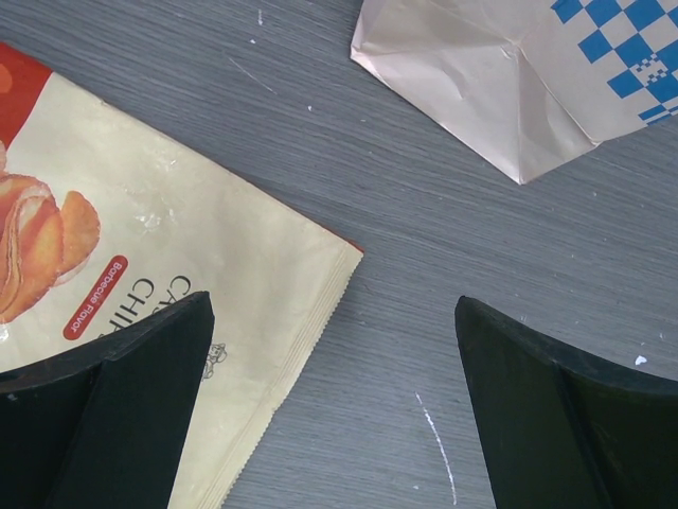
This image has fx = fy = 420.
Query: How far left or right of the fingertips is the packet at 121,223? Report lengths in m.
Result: Around 0.116 meters to the left.
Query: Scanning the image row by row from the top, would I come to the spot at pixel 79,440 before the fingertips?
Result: No.
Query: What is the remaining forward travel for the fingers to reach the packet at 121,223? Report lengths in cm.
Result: 7.3 centimeters ahead.
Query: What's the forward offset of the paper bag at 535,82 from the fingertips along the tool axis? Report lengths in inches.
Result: The paper bag at 535,82 is 5.4 inches ahead.
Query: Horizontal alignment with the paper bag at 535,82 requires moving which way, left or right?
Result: It's right for the paper bag at 535,82.
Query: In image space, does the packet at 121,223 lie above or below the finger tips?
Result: In the camera image, the packet at 121,223 is above the finger tips.
